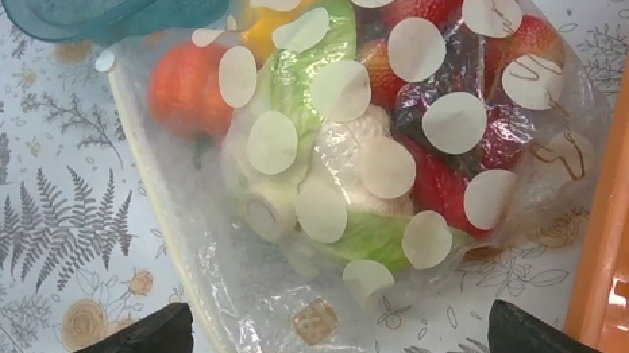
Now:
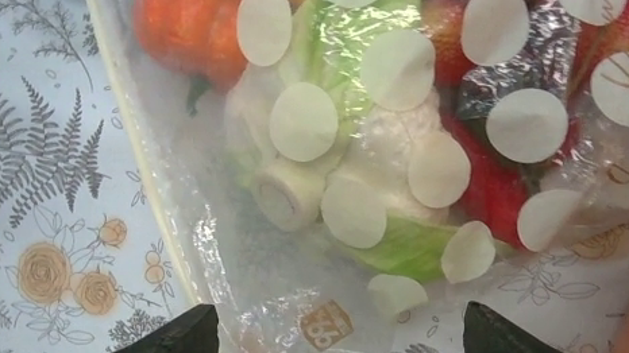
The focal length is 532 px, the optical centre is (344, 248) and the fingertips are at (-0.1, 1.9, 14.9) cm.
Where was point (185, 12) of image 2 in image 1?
[183, 82]
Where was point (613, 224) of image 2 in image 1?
[562, 207]
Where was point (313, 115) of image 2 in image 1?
[278, 135]
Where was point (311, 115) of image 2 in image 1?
[276, 135]
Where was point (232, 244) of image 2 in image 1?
[239, 275]
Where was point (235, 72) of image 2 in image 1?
[225, 124]
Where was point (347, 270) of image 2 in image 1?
[334, 276]
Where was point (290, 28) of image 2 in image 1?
[256, 74]
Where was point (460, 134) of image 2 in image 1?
[403, 138]
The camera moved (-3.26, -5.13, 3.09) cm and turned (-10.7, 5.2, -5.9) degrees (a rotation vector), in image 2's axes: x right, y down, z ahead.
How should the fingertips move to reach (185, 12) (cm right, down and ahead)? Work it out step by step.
Same point in image 1: (183, 82)
Lens distortion: small
Corrected for the turn = (183, 82) rotated by (10.7, -5.2, 5.9) degrees = (138, -64)
Parallax in y = -64 - 12 = -76 px
Pixels from centre = -64 - 248 = -312 px
Depth = (focal length * move down - pixels from centre * move ahead) / parallax = (532 * (-5.13) - (-312) * 3.09) / (-76) = (-2729.16 - (-964.08)) / (-76) = -1765.08 / (-76) = 23.2 cm
Right of the camera = (x - centre x) * depth / focal length = (185 - 344) * 23.2 / 532 = -6.9 cm
Down from the camera = (y - centre y) * depth / focal length = (12 - 248) * 23.2 / 532 = -10.3 cm
Offset = (right, down, depth) - fingertips = (-6.9, -10.3, 23.2) - (-0.1, 1.9, 14.9) = (-6.8, -12.2, 8.3) cm
Between the fingers? no
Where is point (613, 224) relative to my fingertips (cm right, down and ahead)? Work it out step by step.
Same point in image 1: (562, 207)
Lens distortion: small
Corrected for the turn = (562, 207) rotated by (10.7, -5.2, 5.9) degrees = (521, 128)
Parallax in y = 128 - 224 = -96 px
Pixels from centre = 128 - 248 = -120 px
Depth = (focal length * move down - pixels from centre * move ahead) / parallax = (532 * (-5.13) - (-120) * 3.09) / (-96) = (-2729.16 - (-370.8)) / (-96) = -2358.36 / (-96) = 24.6 cm
Right of the camera = (x - centre x) * depth / focal length = (613 - 344) * 24.6 / 532 = 12.4 cm
Down from the camera = (y - centre y) * depth / focal length = (224 - 248) * 24.6 / 532 = -1.1 cm
Offset = (right, down, depth) - fingertips = (12.4, -1.1, 24.6) - (-0.1, 1.9, 14.9) = (12.5, -3.0, 9.7) cm
Between the fingers? no
